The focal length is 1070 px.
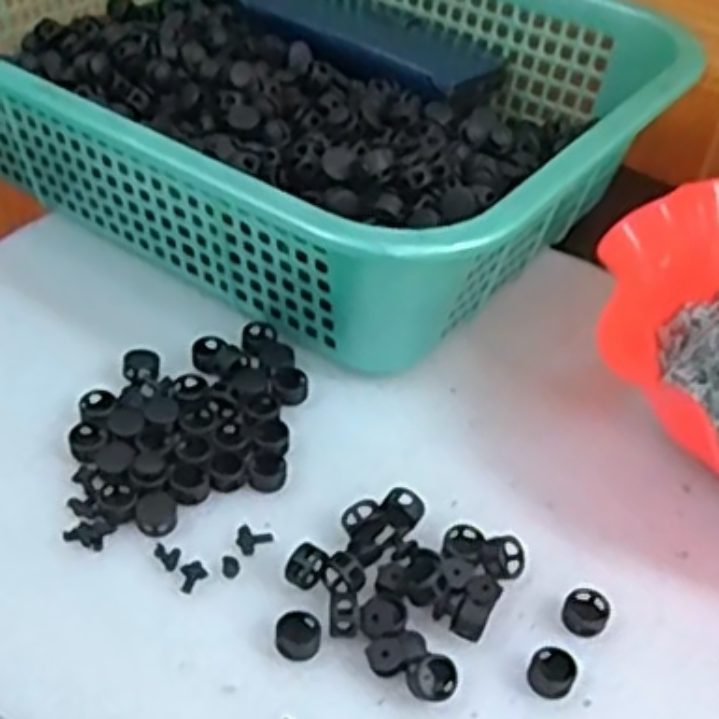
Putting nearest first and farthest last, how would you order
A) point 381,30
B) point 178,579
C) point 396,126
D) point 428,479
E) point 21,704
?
point 21,704 → point 178,579 → point 428,479 → point 396,126 → point 381,30

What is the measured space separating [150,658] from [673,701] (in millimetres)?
196

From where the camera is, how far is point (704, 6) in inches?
24.24

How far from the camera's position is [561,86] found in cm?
65.5

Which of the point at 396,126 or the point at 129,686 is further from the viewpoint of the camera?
the point at 396,126

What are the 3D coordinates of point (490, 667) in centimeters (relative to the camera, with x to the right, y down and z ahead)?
(4.9, 11.7, 40.2)

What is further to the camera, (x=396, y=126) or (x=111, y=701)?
(x=396, y=126)

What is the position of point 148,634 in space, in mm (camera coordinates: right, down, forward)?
(-81, 105, 402)

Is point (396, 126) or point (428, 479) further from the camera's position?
point (396, 126)

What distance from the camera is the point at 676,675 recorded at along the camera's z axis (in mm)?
406

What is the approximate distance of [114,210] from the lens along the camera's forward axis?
1.776 feet

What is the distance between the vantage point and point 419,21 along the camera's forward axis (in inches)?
27.10

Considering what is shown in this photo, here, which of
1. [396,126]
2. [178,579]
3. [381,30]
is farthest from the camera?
[381,30]

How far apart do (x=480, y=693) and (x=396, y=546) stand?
6.8 centimetres

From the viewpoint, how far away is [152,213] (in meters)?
0.523

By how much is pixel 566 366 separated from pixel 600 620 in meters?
0.157

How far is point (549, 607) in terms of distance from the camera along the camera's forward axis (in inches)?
16.73

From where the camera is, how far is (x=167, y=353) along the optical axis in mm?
506

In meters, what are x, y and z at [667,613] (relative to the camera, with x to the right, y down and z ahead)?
(0.123, 0.102, 0.428)

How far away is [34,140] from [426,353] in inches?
9.14

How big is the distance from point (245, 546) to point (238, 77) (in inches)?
10.98

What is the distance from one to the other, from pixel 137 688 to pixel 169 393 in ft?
0.486

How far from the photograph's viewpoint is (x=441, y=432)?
1.614 feet
